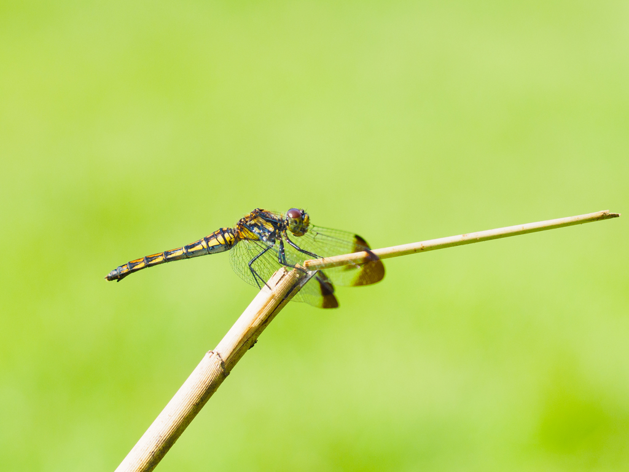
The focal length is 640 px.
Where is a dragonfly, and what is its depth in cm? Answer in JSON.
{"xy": [277, 252], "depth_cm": 12.0}
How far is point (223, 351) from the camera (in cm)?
7.5
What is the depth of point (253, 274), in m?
0.119
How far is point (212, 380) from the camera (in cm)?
7.4
